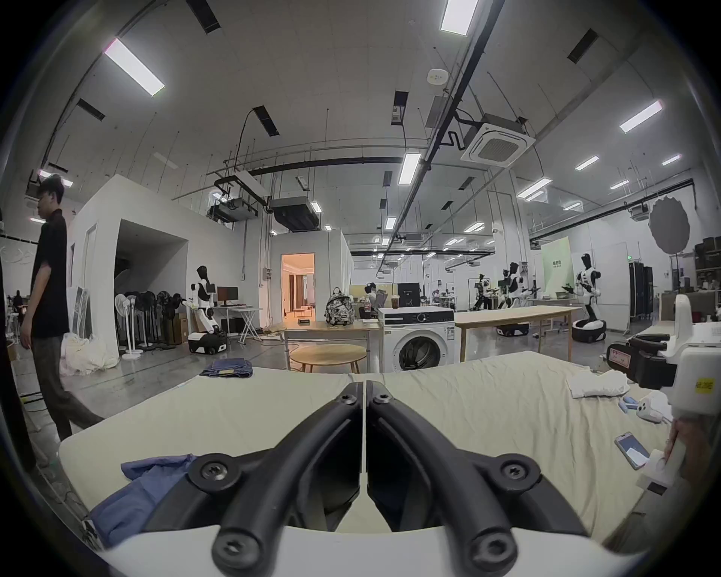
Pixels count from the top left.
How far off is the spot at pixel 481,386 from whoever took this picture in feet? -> 2.6
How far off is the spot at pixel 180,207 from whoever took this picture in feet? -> 11.7
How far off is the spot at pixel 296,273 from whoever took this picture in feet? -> 23.2
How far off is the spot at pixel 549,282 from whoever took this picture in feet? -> 13.4
